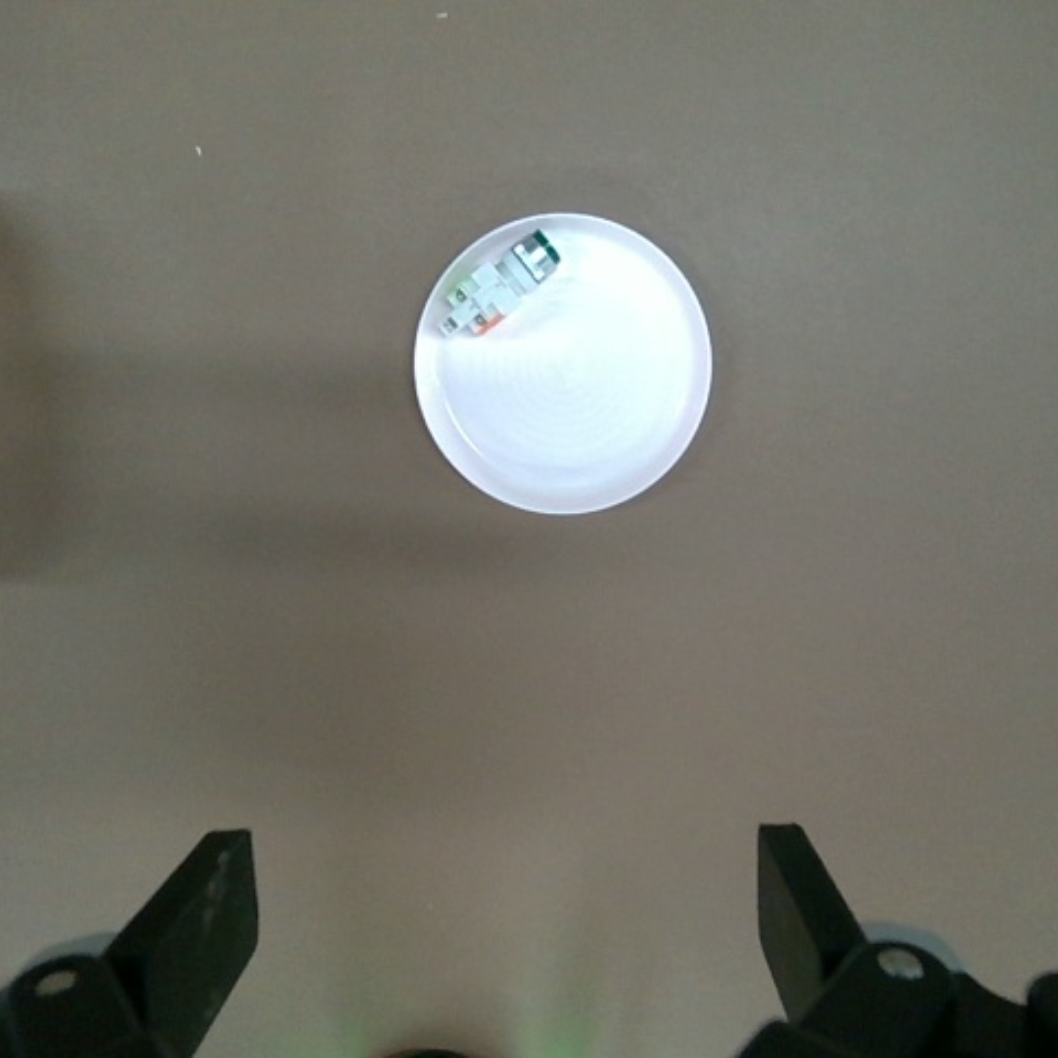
the plate at <565, 408> - width	18.5 centimetres
measured depth of the plate at <565, 408>	55.1 centimetres
